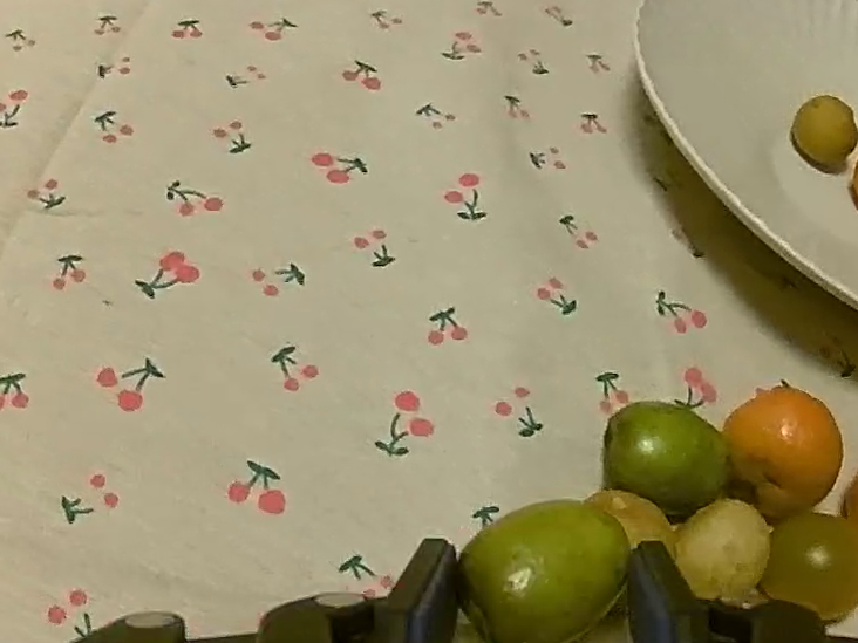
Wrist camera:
Input: Relative to where the white ribbed plate at (734, 47) is, is the cherry-print cloth at (83, 253) closer to the lens or farther from it?
(A) farther
(B) closer
Output: B
Input: Quick one: in the image, is the cherry-print cloth at (83, 253) right of the hard green fruit at (545, 570) or left of it?
(A) left
(B) right
Output: A
Input: Is the hard green fruit at (545, 570) a place that the cherry-print cloth at (83, 253) reaches by moving closer to the camera or farther from the camera?
(A) closer
(B) farther
Output: A
